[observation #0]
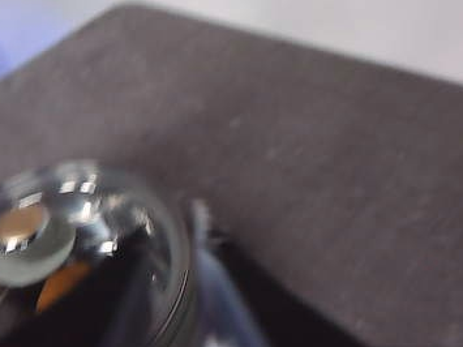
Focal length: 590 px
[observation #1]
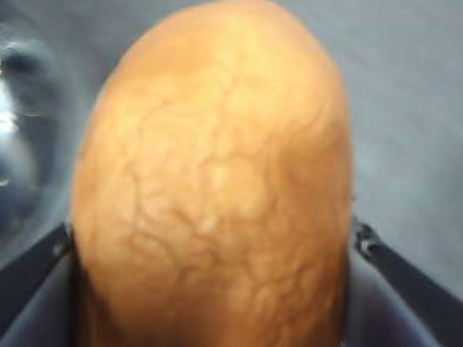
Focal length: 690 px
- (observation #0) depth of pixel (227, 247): 11.3 cm.
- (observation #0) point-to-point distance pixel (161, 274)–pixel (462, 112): 42.4 cm.
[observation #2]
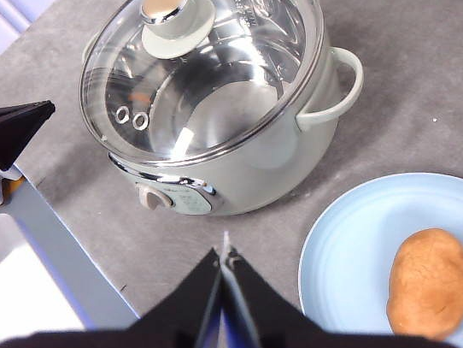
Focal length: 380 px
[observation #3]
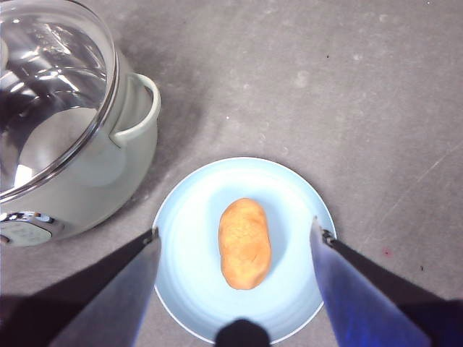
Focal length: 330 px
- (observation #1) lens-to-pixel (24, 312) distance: 9.9 cm.
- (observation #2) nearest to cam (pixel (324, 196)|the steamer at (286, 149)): The steamer at (286, 149).
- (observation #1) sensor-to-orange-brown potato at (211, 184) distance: 10.4 cm.
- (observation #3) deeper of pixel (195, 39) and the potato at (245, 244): Pixel (195, 39).
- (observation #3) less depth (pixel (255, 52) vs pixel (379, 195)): Pixel (379, 195).
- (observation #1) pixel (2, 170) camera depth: 52.9 cm.
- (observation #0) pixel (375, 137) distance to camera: 71.7 cm.
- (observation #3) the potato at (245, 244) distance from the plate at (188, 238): 8.6 cm.
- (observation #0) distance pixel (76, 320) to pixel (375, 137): 66.3 cm.
